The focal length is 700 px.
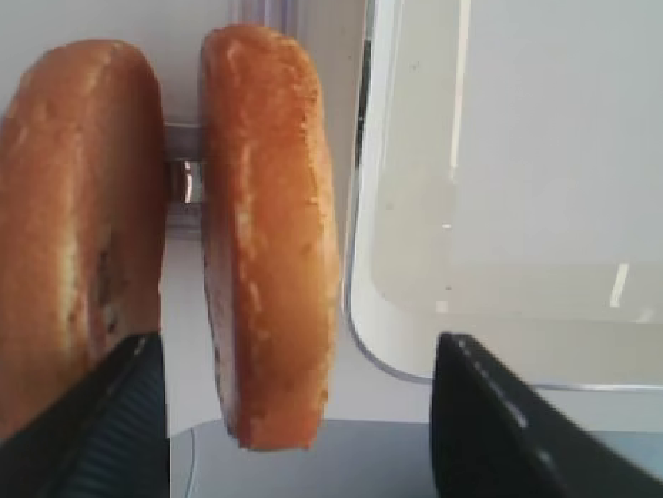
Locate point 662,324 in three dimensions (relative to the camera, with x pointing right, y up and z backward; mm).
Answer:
(109, -24, -241)

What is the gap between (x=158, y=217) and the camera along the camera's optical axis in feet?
0.614

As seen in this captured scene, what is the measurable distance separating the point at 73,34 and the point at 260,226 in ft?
0.362

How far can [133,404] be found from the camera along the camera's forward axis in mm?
99

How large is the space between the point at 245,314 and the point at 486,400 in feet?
0.141

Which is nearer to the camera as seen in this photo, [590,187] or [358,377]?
[590,187]

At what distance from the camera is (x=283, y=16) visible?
19.0 cm

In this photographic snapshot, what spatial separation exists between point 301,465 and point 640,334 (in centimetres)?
34.7

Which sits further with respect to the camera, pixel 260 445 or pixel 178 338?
pixel 178 338

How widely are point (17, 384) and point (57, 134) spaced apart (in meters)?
0.043

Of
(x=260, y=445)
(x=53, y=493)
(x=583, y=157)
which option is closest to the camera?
(x=53, y=493)

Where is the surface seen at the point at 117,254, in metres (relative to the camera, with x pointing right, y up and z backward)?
(-0.043, -0.001, -0.140)

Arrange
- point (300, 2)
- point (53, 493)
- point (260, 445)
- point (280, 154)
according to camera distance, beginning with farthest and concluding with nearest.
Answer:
point (300, 2) > point (260, 445) > point (280, 154) > point (53, 493)

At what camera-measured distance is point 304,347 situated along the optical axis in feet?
0.398

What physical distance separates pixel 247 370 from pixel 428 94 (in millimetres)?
112

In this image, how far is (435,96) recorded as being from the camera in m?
0.204

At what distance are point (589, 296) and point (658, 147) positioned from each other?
5.2cm

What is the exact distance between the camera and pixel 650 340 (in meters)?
0.238

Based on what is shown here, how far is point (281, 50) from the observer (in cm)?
13.1

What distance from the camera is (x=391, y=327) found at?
0.225 metres

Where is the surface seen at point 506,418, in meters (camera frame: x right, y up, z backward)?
(0.022, -0.021, -0.091)

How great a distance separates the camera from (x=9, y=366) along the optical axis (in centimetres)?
11.6
